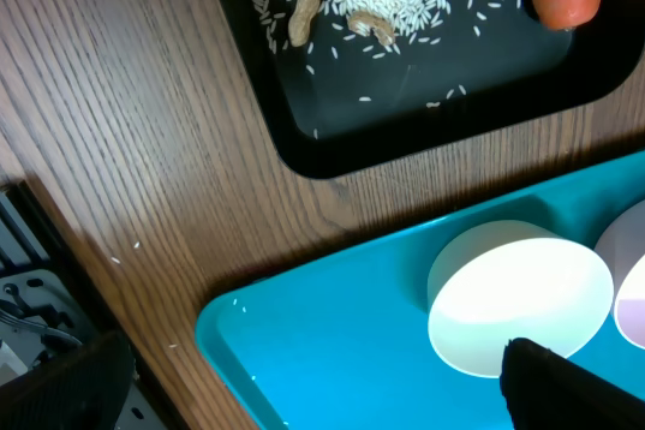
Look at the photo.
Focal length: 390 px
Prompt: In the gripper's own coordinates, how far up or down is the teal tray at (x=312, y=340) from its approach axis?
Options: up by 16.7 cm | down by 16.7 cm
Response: down by 16.7 cm

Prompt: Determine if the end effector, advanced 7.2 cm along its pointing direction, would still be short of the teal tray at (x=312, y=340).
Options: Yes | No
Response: Yes

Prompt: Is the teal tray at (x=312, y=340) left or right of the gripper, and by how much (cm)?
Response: left by 0.4 cm

